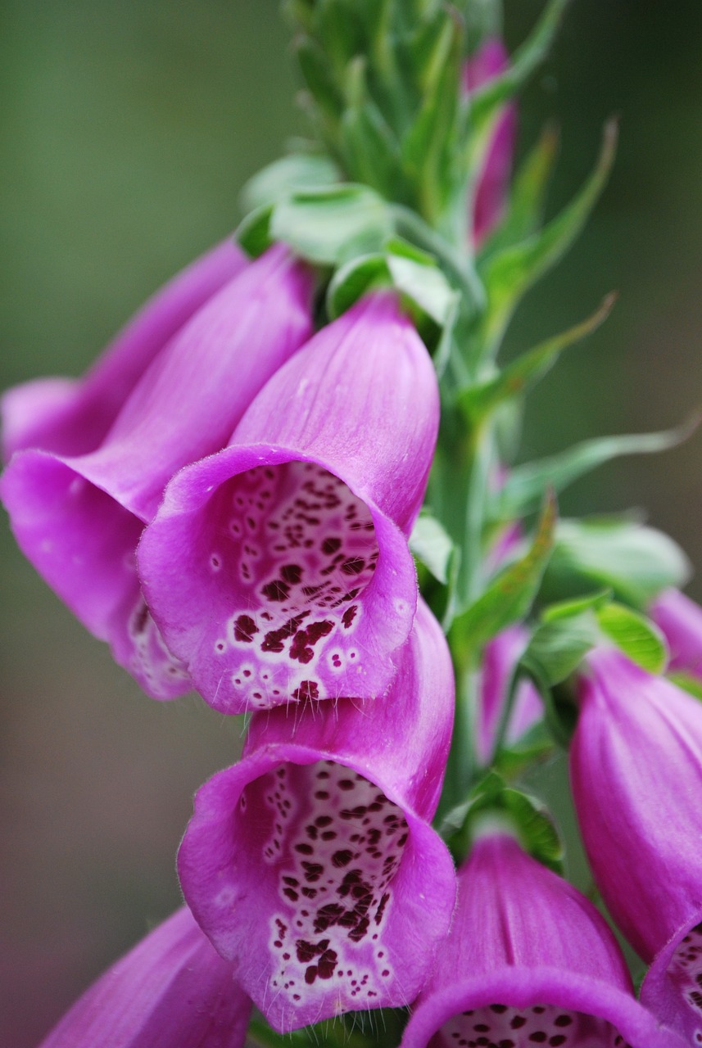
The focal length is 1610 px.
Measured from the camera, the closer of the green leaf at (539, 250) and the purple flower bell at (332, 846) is the purple flower bell.
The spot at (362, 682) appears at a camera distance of 14 cm.
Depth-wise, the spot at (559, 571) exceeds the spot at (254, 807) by 4 cm.
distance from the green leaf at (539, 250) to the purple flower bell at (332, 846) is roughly 7 cm
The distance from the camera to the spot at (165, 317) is 19 cm.
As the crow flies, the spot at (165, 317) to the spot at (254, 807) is 7 cm.
